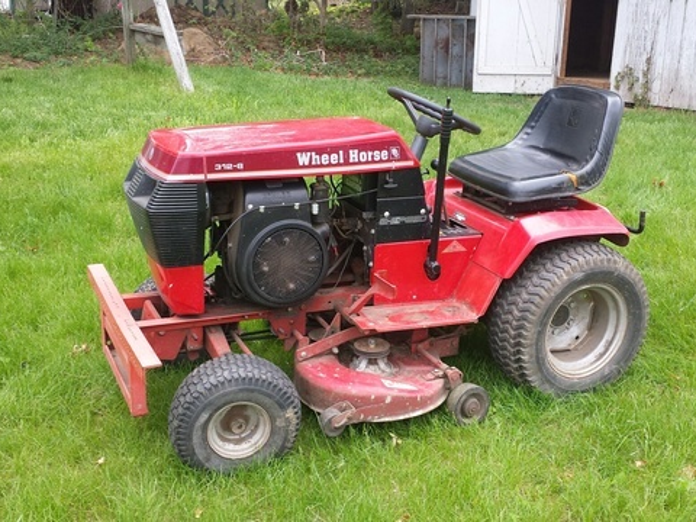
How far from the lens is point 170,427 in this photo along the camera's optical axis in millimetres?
3247

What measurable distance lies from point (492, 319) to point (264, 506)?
4.26ft

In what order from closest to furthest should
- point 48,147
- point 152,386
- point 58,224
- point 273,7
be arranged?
point 152,386
point 58,224
point 48,147
point 273,7

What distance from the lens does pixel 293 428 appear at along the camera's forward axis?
3354mm

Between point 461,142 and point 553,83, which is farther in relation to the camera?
point 553,83

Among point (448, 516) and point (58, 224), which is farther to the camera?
point (58, 224)

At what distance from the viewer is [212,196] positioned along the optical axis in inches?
136

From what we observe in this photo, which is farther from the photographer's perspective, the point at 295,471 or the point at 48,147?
the point at 48,147

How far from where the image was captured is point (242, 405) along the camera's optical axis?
3340mm

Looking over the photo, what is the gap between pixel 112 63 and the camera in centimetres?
1335

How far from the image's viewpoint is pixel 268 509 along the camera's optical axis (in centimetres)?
315

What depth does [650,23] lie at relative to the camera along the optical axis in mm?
11136

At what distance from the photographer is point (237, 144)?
3437 millimetres

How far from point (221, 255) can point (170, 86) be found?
23.2 ft

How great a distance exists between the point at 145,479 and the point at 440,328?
143 cm

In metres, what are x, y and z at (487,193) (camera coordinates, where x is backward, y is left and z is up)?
(-3.99, -0.64, 0.31)

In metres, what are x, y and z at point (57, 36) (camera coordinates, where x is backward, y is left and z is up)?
(-14.74, 4.75, 3.67)

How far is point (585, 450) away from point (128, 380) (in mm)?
1802

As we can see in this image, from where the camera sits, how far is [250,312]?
367 centimetres

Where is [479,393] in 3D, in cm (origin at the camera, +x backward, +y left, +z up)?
(-360, -54, -54)

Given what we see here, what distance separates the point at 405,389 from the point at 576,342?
1012 millimetres

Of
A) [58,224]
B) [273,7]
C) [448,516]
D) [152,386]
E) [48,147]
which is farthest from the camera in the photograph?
[273,7]

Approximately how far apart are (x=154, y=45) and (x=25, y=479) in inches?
428
